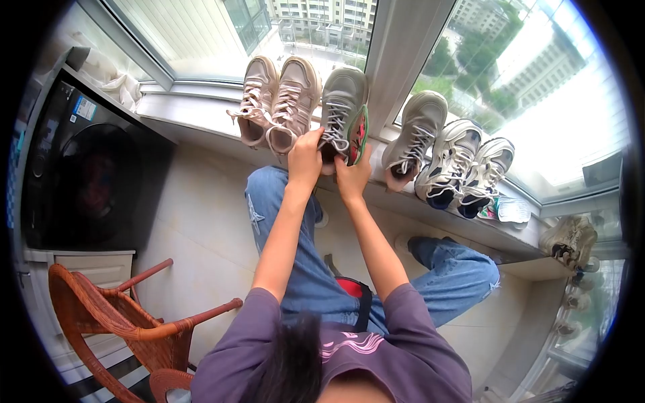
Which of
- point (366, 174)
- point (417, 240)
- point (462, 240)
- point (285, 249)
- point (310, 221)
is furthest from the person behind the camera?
point (462, 240)

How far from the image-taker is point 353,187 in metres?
0.393

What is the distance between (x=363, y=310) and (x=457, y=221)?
60.9 cm

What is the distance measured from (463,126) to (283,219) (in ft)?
1.336

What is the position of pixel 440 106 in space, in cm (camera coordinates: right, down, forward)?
(22.6, -17.2, 31.5)

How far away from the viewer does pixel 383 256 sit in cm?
34.7

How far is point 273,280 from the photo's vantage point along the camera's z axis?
32.8 centimetres

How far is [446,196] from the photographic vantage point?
390 millimetres

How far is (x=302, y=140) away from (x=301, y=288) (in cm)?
31.9

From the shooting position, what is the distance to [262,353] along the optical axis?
0.183 m

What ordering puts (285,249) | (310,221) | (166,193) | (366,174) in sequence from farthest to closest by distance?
1. (166,193)
2. (310,221)
3. (366,174)
4. (285,249)

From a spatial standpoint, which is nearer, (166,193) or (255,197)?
(255,197)

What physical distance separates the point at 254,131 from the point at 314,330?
18.20 inches

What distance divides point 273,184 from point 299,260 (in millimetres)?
171

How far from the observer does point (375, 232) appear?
0.371 metres

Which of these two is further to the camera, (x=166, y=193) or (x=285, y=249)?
(x=166, y=193)

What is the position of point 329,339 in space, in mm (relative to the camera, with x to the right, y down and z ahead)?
(14, 247, 296)

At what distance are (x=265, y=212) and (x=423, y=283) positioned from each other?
16.97 inches

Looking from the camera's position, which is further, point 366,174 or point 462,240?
point 462,240

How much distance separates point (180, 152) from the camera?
0.888 m

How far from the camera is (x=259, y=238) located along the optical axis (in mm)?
411

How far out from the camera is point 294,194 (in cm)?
35.1

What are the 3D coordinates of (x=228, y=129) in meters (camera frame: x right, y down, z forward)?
(-0.280, -0.203, 0.555)
